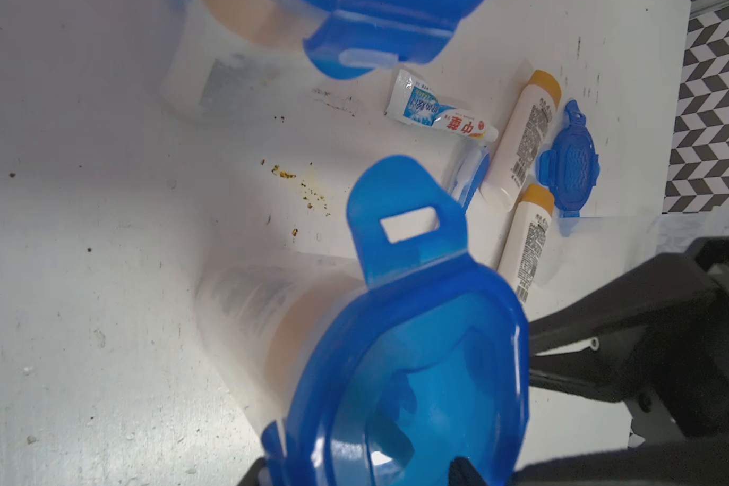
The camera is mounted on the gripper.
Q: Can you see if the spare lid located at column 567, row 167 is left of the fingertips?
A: No
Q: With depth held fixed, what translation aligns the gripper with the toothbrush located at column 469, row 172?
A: Along its own axes, the gripper should go toward the toothbrush located at column 469, row 172 by 0.10 m right and 0.02 m up.
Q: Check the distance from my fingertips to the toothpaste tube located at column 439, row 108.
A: The distance separating the toothpaste tube located at column 439, row 108 from the fingertips is 0.24 m.
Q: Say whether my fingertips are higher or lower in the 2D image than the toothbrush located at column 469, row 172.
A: In the 2D image, the fingertips appear lower than the toothbrush located at column 469, row 172.
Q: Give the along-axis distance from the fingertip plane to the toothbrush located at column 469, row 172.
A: Moving straight along its axis, the tool tip reaches the level of the toothbrush located at column 469, row 172 after 0.23 m.
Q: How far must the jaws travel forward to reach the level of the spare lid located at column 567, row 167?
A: The fingertips would draw even with the spare lid located at column 567, row 167 after a forward move of 0.31 m.
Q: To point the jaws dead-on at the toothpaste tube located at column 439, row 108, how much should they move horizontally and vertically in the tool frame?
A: Aligning the claw with the toothpaste tube located at column 439, row 108 in the gripper's frame takes 0.07 m right and 0.07 m up.
